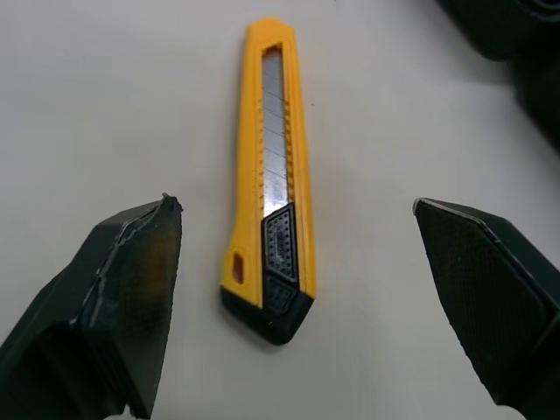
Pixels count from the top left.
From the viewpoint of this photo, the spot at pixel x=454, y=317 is 8cm away.
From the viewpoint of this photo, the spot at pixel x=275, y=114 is 16cm away.
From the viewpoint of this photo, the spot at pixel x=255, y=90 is 16cm away.
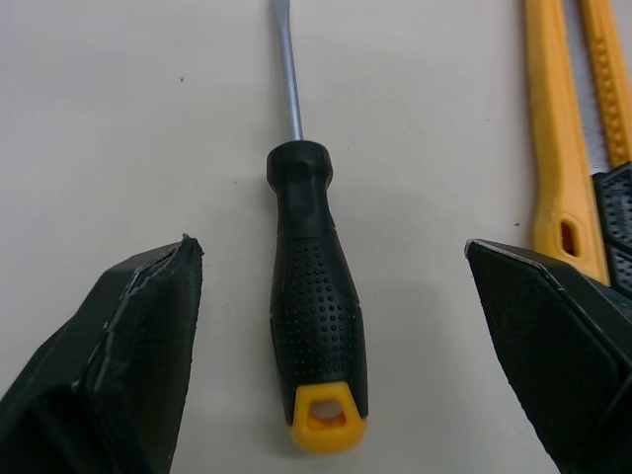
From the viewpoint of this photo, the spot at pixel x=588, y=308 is 6cm away.
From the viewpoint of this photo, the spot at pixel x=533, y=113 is 14cm away.
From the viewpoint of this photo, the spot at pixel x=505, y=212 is 13cm away.
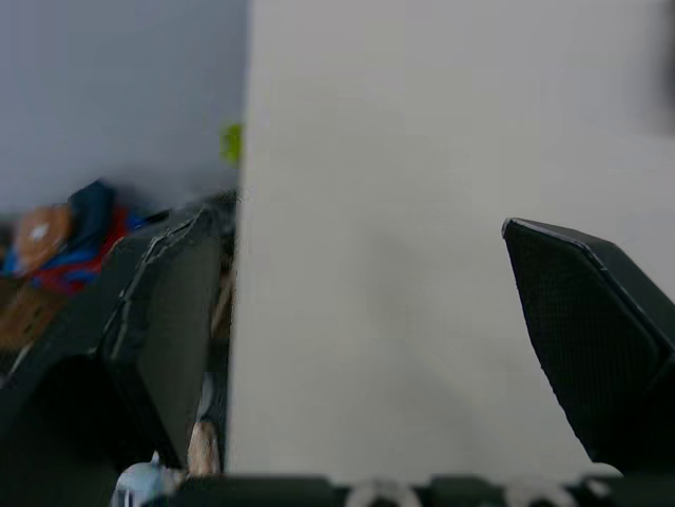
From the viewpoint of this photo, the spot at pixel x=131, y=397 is 6cm away.
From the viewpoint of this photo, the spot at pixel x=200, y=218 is 9cm away.
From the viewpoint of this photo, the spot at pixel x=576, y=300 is 7cm away.
